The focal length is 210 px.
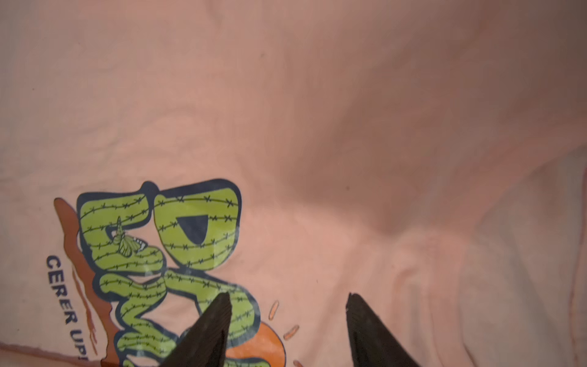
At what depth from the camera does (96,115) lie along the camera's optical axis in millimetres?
161

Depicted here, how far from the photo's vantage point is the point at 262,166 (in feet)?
0.467

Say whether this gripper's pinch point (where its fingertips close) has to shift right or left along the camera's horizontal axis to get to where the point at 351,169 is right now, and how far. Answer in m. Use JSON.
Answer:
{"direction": "right", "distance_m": 0.043}

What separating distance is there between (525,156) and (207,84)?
0.637 feet

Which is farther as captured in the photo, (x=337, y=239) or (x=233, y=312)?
(x=233, y=312)

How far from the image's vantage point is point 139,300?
18.0 cm

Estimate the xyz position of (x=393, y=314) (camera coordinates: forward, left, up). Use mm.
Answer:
(141, -73, -83)

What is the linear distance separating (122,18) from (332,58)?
14.9 cm

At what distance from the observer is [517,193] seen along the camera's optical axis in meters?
0.118

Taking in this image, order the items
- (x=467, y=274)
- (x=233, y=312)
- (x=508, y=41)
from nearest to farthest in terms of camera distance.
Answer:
(x=508, y=41), (x=467, y=274), (x=233, y=312)

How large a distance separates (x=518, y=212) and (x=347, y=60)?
129 mm

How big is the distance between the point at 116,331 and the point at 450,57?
0.325 m

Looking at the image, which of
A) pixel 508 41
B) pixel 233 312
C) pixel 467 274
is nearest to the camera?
pixel 508 41

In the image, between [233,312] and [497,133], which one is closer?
[497,133]

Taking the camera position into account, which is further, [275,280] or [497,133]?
[275,280]

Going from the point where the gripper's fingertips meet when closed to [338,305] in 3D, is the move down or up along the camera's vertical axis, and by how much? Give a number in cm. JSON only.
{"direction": "down", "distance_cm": 3.0}

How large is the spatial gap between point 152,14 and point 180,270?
0.176 metres

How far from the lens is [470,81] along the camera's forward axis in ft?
0.374

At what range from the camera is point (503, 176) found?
4.63 inches

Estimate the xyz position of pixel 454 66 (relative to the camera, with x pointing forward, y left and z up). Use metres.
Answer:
(0.114, -0.093, 0.061)

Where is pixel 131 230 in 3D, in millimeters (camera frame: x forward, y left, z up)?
(170, 127, -35)

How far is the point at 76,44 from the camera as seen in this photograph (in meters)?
0.155

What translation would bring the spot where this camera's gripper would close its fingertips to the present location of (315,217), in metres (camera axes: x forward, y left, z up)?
(0.047, -0.021, 0.029)

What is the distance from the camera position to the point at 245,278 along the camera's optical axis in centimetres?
15.8

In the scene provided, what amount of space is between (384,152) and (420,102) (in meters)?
0.032

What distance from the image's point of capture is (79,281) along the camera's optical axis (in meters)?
0.191

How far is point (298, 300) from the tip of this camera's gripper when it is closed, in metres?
0.066
